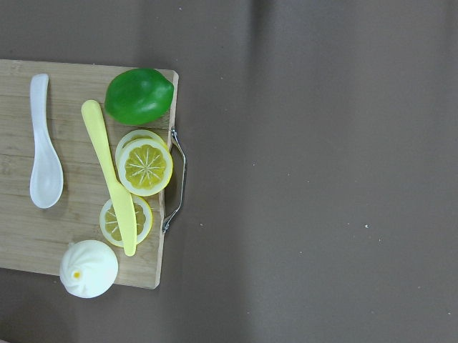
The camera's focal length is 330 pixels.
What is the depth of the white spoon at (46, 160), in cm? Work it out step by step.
Real size ≈ 14.7 cm
Endpoints: (46, 74), (46, 208)
Size in the image = 208 - 74 = 134 px
Depth = focal length * real size / size in the image = 330 * 14.7 / 134 = 36.2 cm
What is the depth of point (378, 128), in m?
0.35
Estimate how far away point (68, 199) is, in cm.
36.8
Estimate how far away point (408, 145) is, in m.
0.35
